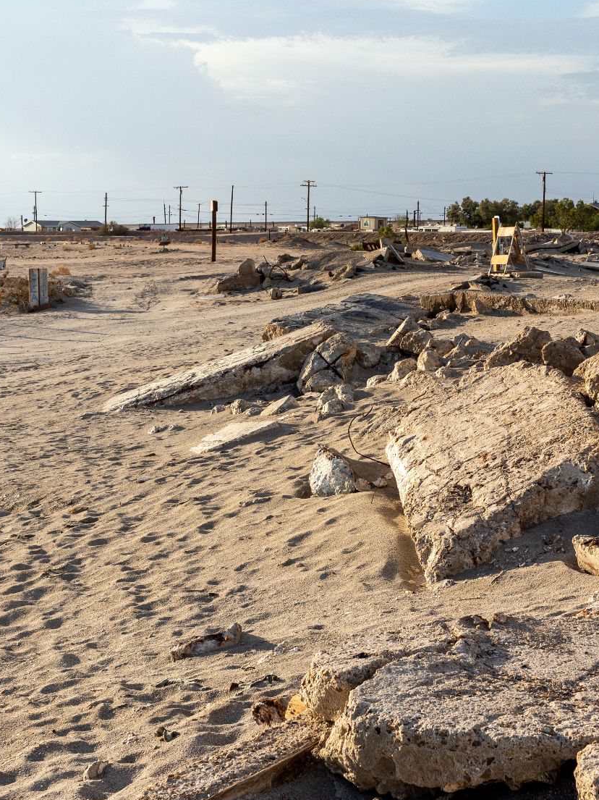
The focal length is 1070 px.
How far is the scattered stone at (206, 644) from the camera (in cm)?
557.4
